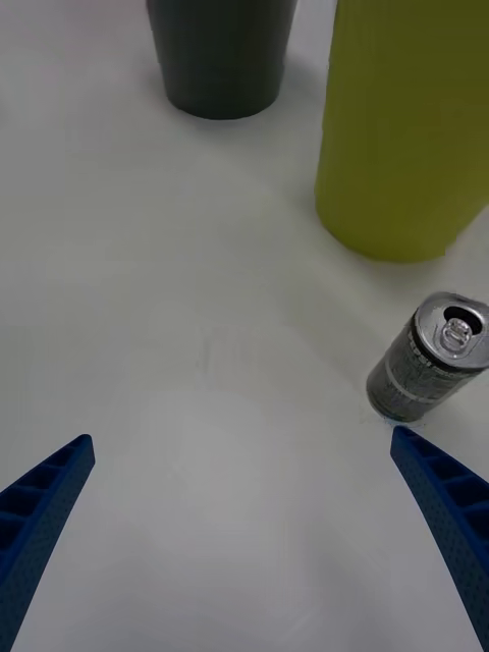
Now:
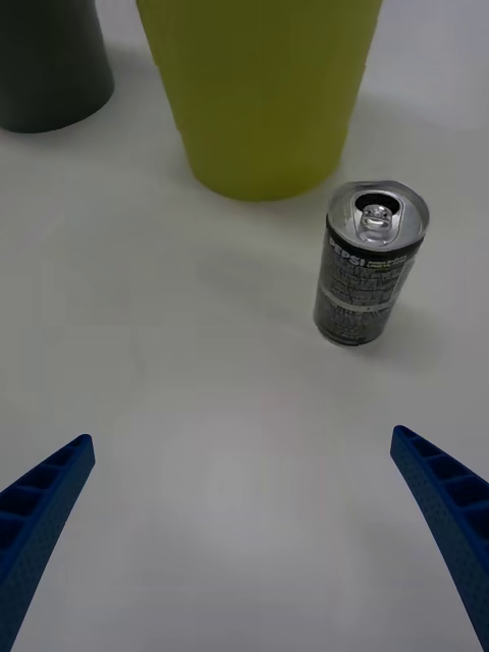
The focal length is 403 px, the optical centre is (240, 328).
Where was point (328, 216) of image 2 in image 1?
[416, 314]
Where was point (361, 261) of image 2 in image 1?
[428, 362]
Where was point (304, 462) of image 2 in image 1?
[309, 496]
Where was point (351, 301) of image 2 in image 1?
[405, 386]
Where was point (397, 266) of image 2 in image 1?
[456, 379]
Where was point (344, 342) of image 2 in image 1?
[384, 412]
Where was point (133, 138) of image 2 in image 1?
[276, 152]
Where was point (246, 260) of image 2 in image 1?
[330, 304]
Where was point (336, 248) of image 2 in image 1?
[412, 343]
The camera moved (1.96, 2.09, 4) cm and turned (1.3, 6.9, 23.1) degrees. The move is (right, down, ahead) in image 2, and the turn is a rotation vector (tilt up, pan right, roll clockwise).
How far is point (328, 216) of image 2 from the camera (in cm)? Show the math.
Same point in image 1: (416, 314)
Lens distortion: small
Without the rotation = (416, 314) rotated by (-1.3, -6.9, -23.1) degrees = (345, 268)
Disparity in y = 268 − 216 = 52 px
Pixels from centre = 268 − 328 = -60 px
Depth = (focal length × move down − pixels from centre × move ahead) ÷ disparity = (403 × 2.09 − (-60) × 4) ÷ 52 = (842.27 − (-240)) ÷ 52 = 1082.27 ÷ 52 = 20.8 cm
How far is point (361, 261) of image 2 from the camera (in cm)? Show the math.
Same point in image 1: (428, 362)
Lens distortion: small
Without the rotation = (428, 362) rotated by (-1.3, -6.9, -23.1) degrees = (373, 306)
Disparity in y = 306 − 261 = 45 px
Pixels from centre = 306 − 328 = -22 px
Depth = (focal length × move down − pixels from centre × move ahead) ÷ disparity = (403 × 2.09 − (-22) × 4) ÷ 45 = (842.27 − (-88)) ÷ 45 = 930.27 ÷ 45 = 20.7 cm
